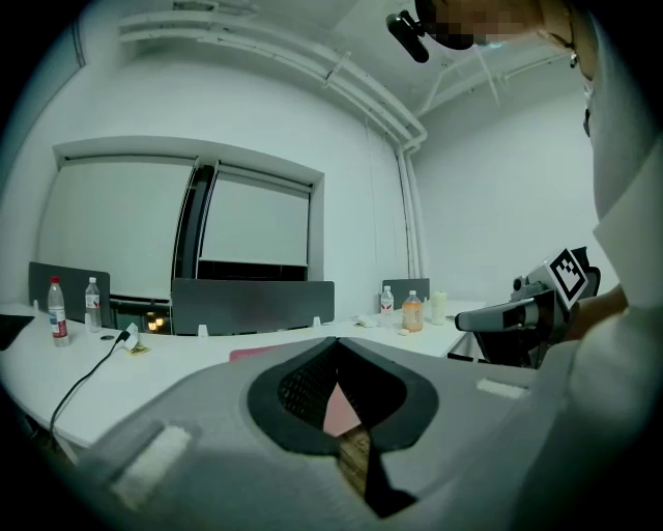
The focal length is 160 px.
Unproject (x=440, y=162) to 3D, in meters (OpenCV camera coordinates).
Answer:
(1.294, -1.203, 1.461)

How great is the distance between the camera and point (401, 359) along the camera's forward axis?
0.068 m

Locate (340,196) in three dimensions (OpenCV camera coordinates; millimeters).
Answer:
(55, -481, 1086)

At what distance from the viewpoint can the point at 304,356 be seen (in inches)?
3.05

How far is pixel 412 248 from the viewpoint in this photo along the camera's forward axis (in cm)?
155.1

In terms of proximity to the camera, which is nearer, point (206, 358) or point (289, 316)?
point (206, 358)

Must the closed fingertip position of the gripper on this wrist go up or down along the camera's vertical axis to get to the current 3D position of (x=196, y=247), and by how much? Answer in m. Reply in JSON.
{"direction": "up", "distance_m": 0.141}

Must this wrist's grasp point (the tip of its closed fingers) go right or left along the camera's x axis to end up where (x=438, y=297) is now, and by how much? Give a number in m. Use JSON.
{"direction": "right", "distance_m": 0.568}

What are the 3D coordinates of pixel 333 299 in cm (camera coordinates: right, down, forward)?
(0.2, 20.9, 87.5)

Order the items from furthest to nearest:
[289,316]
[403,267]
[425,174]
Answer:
1. [425,174]
2. [403,267]
3. [289,316]

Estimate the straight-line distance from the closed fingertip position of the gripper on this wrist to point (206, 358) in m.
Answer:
0.549

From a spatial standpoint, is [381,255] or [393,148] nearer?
[381,255]

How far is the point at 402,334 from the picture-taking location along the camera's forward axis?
0.647 m

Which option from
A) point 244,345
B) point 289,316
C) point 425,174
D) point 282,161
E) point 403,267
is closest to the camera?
point 244,345

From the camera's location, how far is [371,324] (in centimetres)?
79.7

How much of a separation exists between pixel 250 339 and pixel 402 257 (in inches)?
57.36

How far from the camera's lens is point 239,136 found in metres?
0.699

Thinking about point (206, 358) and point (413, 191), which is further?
point (413, 191)

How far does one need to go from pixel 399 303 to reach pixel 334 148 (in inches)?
54.26

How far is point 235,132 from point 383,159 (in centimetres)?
149.4

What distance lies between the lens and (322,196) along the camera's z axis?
101.7cm

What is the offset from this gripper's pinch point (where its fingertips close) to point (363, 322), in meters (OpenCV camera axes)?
(0.160, 0.276, 0.713)

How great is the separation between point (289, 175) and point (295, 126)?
0.405 metres

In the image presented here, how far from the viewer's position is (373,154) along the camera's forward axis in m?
1.431

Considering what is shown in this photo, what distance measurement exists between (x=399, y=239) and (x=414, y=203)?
0.587 metres

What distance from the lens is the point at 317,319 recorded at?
80.7cm

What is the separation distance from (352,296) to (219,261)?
86.9 centimetres
